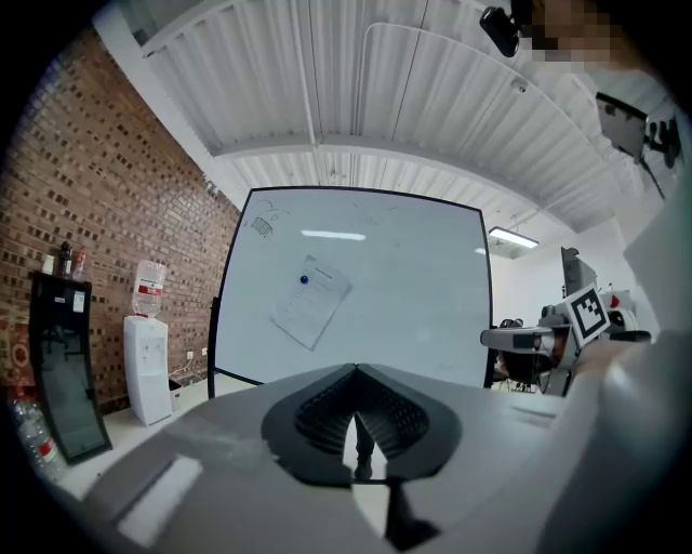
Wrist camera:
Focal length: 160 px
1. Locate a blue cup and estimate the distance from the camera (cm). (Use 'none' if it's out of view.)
none
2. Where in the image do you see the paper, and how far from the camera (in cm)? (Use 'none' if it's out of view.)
(x=310, y=301), 59 centimetres
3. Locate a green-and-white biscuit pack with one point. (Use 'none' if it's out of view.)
none
